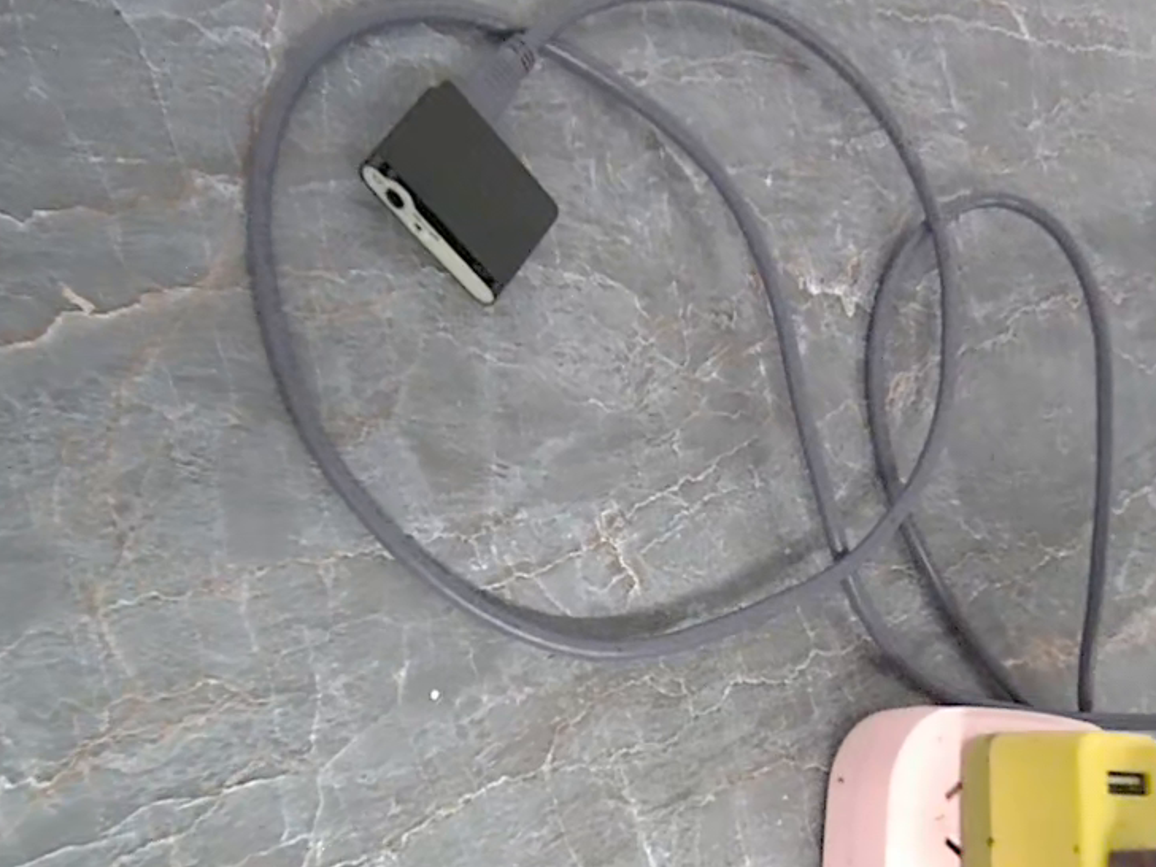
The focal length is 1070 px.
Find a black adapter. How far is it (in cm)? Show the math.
Position in the image: (443, 172)
Edges: (416, 237), (510, 147)
Span in the image = sqrt((510 - 416)^2 + (237 - 147)^2) = 130 px
Physical span ≈ 3.1 cm
Distance from the camera = focal length * physical span / span in the image = 1070 * 3.1 / 130 = 25.5 cm
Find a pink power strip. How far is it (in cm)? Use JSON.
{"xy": [888, 840], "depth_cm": 27.0}
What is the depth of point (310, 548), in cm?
23.6
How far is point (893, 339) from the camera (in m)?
0.33
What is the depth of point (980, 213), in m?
0.35
